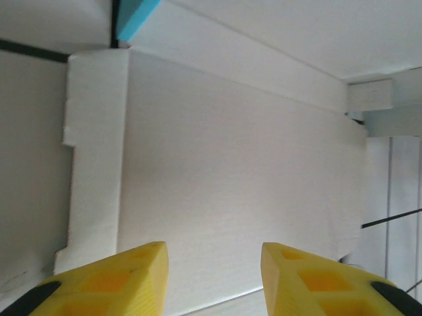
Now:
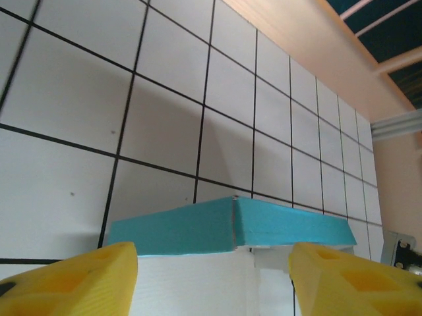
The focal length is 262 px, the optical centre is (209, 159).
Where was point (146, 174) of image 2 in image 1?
out of view
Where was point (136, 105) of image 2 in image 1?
out of view
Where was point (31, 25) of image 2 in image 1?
out of view
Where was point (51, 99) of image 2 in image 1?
out of view
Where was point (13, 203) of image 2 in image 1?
out of view
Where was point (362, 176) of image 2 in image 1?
out of view
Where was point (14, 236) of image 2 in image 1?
out of view
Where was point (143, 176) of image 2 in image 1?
out of view
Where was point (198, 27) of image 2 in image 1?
out of view
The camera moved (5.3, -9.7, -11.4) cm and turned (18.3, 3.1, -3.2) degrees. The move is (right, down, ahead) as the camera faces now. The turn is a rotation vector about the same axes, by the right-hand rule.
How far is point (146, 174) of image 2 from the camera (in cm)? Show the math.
In image 1: out of view, so can't triangulate
Estimated depth ≈ 27.7 cm
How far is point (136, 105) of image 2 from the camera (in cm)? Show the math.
In image 1: out of view, so can't triangulate
Estimated depth ≈ 28.5 cm
